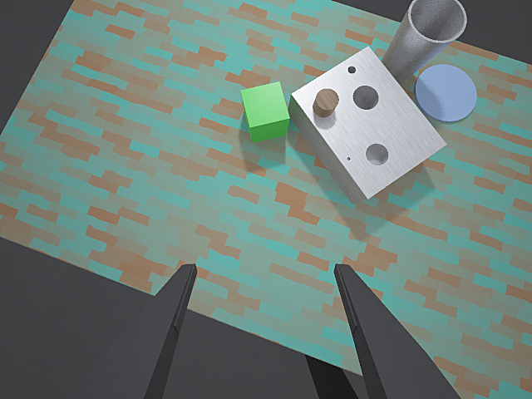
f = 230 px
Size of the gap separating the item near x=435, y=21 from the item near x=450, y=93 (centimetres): 1.5 cm
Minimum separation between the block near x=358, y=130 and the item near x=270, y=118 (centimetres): 1.1 cm
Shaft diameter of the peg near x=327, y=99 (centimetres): 2.9 cm
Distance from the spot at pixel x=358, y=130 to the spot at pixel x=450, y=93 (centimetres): 19.8 cm
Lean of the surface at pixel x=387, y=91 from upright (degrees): 90 degrees
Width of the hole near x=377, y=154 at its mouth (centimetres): 3.0 cm
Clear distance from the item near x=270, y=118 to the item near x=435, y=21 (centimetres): 16.3 cm
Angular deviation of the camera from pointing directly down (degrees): 8 degrees
